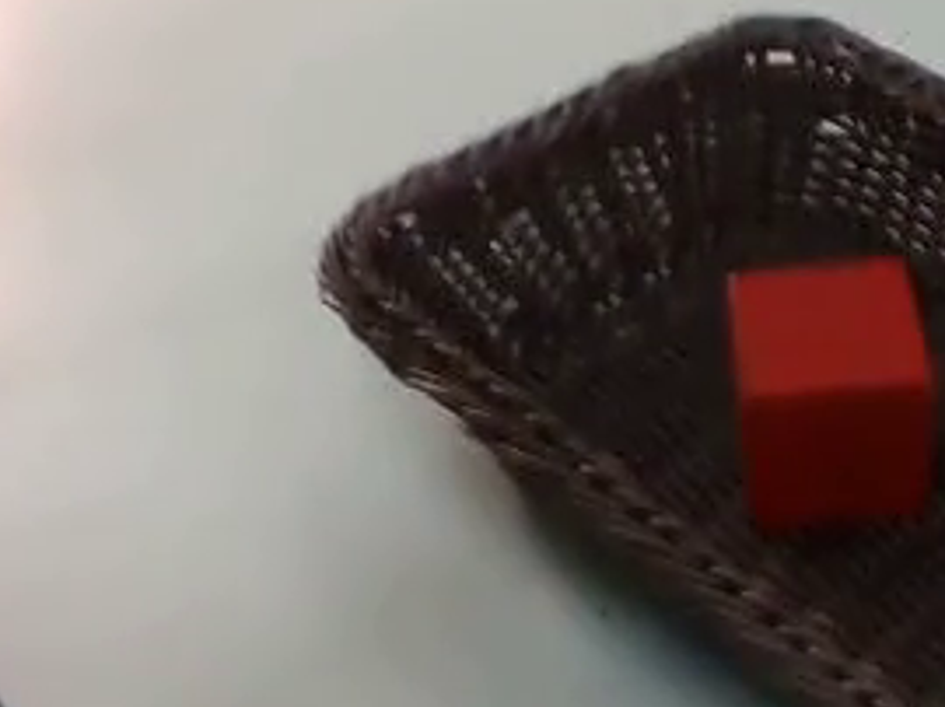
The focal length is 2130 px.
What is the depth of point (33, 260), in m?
0.690
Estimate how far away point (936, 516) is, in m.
0.578
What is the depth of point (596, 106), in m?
0.637
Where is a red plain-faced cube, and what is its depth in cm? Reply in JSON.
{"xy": [831, 351], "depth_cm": 54.9}
